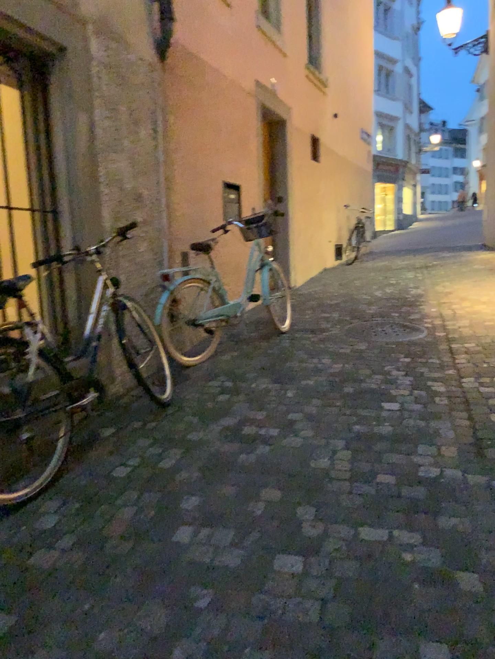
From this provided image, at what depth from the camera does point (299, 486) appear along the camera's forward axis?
230 centimetres

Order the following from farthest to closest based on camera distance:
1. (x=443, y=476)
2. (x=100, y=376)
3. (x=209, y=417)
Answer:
(x=100, y=376)
(x=209, y=417)
(x=443, y=476)

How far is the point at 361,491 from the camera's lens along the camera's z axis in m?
2.23

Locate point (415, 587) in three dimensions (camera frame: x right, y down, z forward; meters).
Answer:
(0.52, 0.82, 1.68)

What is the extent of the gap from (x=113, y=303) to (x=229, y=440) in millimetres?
1016

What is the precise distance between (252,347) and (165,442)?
1.70m

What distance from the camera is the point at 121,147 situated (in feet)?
11.5

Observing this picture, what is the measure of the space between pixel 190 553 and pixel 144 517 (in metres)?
0.32

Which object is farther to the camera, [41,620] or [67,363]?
[67,363]

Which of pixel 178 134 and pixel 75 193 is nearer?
pixel 75 193

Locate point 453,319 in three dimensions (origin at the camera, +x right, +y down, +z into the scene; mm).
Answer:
(1848, -27, 4875)

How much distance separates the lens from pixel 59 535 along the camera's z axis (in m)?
2.08

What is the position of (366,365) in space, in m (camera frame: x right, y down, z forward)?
(0.83, 0.30, 3.80)

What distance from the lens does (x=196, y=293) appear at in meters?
4.12

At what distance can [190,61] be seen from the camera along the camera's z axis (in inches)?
175

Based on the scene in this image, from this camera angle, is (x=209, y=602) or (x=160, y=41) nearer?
(x=209, y=602)

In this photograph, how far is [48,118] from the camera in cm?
295

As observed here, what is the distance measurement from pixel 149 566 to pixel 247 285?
112 inches

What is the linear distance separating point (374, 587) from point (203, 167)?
3.85m

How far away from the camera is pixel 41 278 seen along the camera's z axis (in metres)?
3.08

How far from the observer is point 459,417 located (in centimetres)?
286

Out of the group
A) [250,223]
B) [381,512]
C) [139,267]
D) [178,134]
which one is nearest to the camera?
[381,512]

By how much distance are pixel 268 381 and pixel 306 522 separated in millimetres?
1557
